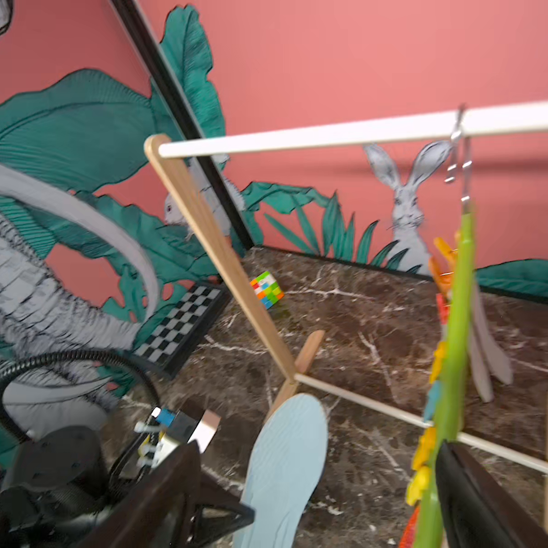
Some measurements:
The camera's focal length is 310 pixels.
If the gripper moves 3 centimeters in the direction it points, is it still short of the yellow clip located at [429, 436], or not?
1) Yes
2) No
1) Yes

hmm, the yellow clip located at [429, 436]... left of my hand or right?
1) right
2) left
1) right

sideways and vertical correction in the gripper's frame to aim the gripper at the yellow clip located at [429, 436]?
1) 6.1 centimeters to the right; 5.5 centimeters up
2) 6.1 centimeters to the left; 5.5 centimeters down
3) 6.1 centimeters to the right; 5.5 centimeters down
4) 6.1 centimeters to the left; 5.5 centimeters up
3) 6.1 centimeters to the right; 5.5 centimeters down

